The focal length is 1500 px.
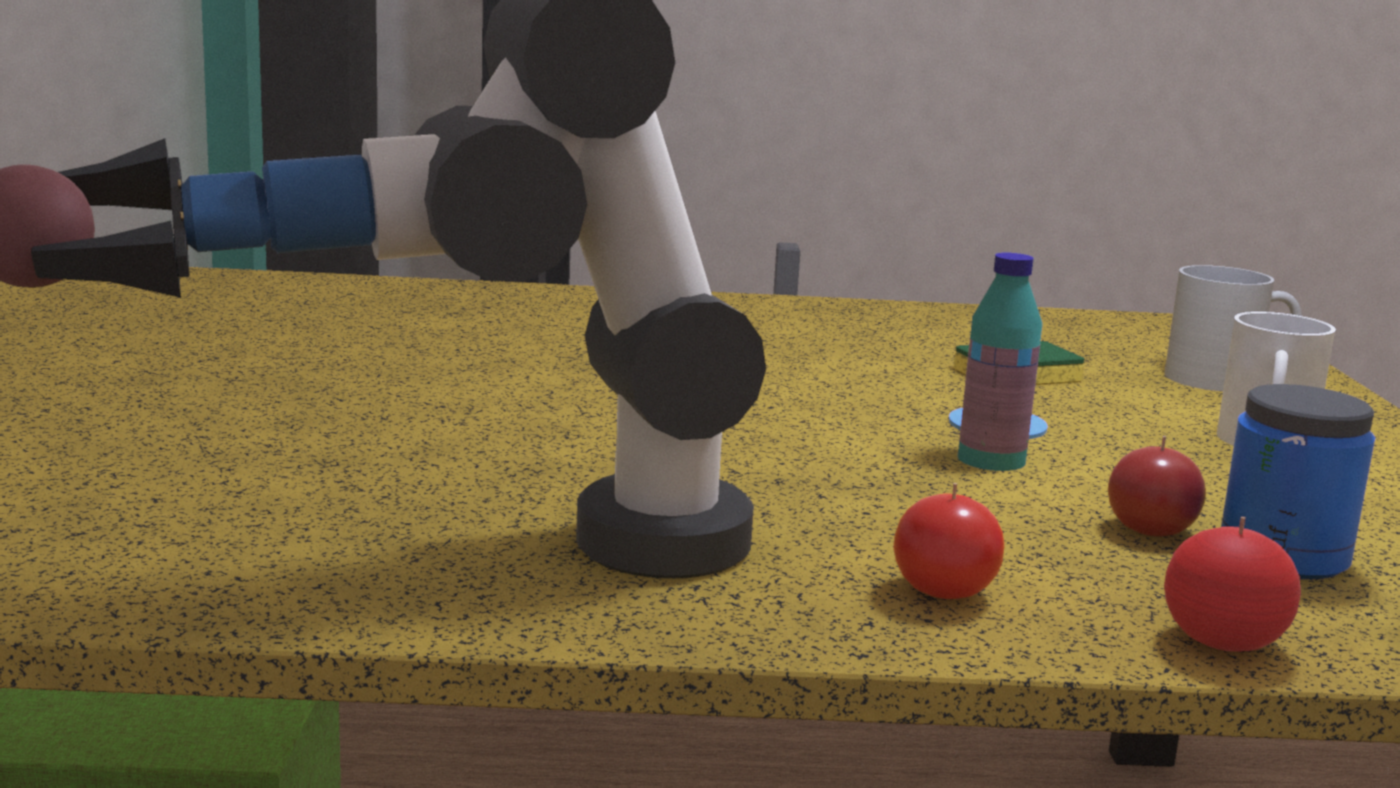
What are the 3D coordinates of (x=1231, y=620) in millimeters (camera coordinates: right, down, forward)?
(308, 131, 868)

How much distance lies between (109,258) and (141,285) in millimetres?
22

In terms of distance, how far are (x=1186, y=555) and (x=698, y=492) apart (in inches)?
11.96

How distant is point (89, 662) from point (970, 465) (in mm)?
679

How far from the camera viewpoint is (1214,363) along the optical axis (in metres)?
1.465

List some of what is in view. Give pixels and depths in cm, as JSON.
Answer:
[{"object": "bottle", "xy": [1001, 370], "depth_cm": 117.9}, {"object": "mug", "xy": [1213, 320], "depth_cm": 145.5}]

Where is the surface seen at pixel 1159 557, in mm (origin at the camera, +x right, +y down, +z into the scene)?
(319, 114, 1041)

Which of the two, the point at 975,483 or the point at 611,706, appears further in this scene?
the point at 975,483

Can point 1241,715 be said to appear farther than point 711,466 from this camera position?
No

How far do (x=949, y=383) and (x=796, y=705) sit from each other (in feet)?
2.140

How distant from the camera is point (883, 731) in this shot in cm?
260.5

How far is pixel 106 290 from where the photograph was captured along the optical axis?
5.360 feet

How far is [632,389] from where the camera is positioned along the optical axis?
36.29 inches

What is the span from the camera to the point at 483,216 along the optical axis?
33.12 inches

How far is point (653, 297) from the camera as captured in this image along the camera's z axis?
92.5 centimetres

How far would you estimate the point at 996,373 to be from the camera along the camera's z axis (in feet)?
3.874

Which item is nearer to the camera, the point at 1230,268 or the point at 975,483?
the point at 975,483

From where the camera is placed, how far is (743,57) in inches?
155.55
